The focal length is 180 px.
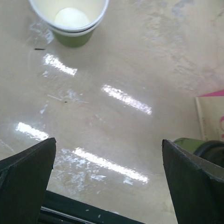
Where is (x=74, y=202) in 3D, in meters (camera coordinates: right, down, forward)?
(-0.073, 0.172, 0.346)

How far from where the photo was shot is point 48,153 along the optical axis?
0.436 ft

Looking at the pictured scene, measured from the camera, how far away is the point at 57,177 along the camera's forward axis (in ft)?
1.105

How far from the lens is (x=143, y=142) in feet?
1.188

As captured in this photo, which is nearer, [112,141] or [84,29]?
[84,29]

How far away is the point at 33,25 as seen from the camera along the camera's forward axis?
0.315m

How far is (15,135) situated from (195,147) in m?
0.301

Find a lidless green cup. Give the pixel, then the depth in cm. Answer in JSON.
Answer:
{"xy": [69, 18], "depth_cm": 30.1}

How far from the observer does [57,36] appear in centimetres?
26.6

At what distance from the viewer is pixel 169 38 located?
0.359 m

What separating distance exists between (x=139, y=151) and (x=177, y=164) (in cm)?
25.7

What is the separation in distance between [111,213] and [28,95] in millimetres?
278

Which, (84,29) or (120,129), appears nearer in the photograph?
(84,29)

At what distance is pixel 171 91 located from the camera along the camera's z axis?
0.366 meters

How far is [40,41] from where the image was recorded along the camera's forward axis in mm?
319

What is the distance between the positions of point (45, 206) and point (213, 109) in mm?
364

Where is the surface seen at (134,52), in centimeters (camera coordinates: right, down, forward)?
(4.4, -11.5, 34.9)

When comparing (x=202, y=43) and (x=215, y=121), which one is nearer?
(x=215, y=121)
